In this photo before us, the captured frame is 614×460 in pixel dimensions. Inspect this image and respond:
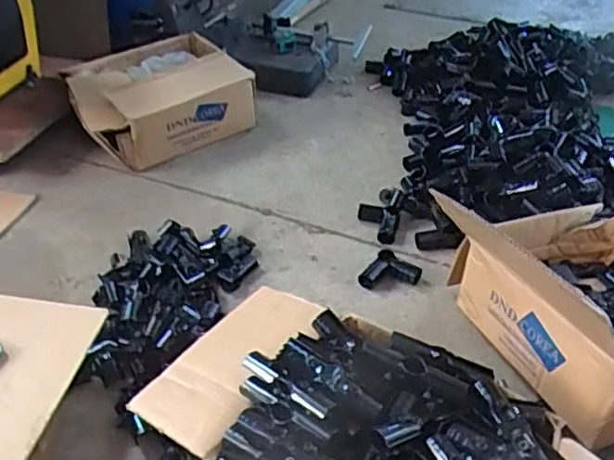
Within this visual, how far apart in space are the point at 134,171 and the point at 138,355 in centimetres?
54.9

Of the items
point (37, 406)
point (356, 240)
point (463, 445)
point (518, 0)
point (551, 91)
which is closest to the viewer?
point (463, 445)

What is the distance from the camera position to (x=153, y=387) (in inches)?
31.64

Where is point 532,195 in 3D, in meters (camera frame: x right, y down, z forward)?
(0.397, -0.061, 1.129)

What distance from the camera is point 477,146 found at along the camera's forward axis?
1249 millimetres

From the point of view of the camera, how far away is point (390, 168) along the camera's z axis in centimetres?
141.3

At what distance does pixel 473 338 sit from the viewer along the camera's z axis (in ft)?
3.390

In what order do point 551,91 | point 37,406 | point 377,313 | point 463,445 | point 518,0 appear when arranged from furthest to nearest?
point 518,0, point 551,91, point 377,313, point 37,406, point 463,445

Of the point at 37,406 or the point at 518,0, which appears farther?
the point at 518,0

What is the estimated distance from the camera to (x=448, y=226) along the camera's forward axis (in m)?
1.155

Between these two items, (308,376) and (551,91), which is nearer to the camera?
(308,376)

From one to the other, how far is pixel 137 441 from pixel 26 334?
217 millimetres

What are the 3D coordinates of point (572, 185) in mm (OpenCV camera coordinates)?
(453, -77, 1096)

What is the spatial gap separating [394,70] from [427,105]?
177 mm

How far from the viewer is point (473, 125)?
4.335ft

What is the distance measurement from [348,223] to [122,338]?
0.471 meters

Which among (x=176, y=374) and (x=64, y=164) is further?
(x=64, y=164)

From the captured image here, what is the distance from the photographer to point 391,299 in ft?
3.561

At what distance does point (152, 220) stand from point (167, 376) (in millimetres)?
477

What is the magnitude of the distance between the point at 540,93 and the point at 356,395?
1071 mm

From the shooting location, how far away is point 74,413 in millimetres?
904

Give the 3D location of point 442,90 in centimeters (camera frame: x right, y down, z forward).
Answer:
(32.6, -33.4, 153.9)

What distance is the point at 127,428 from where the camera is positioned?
0.884 meters
